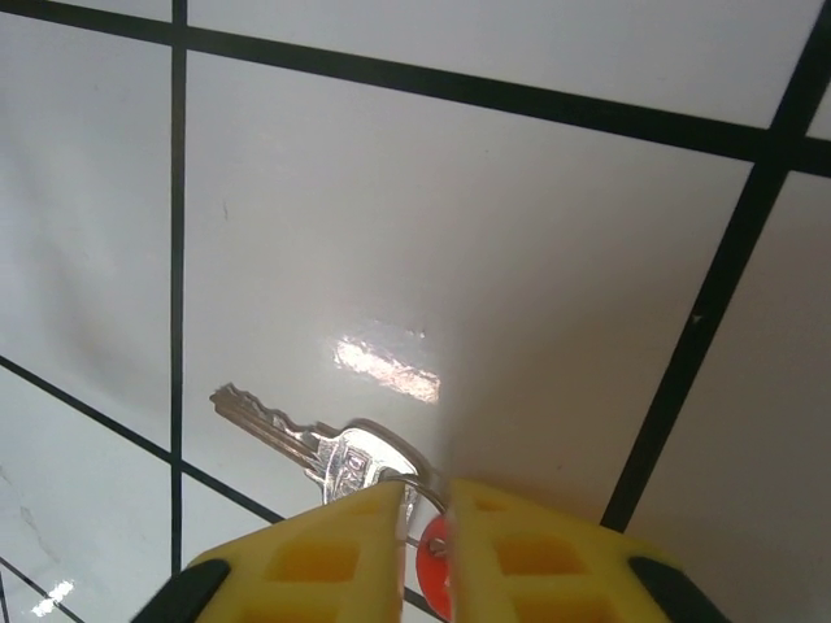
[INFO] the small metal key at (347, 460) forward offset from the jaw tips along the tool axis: 1.5 cm
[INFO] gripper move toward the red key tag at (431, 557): right: 0.1 cm, down: 1.7 cm, forward: 0.2 cm
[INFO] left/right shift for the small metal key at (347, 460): left: 1.6 cm
